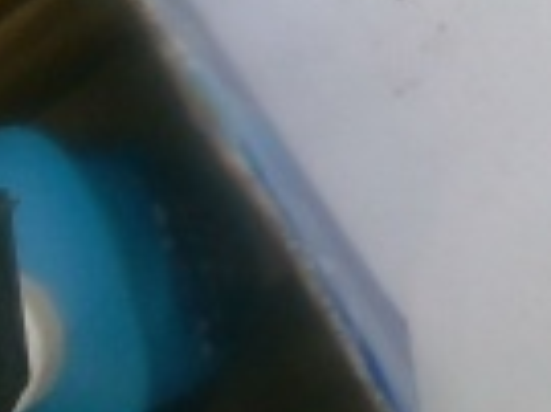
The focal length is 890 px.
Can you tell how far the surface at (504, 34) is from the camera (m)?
0.355 m

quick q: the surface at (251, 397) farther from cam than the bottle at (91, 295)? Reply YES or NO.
YES

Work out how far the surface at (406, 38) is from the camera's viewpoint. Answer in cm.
35.8 cm

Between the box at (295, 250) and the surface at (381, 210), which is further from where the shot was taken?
the surface at (381, 210)

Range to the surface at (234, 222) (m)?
0.357 m

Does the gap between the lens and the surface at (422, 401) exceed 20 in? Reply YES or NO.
NO

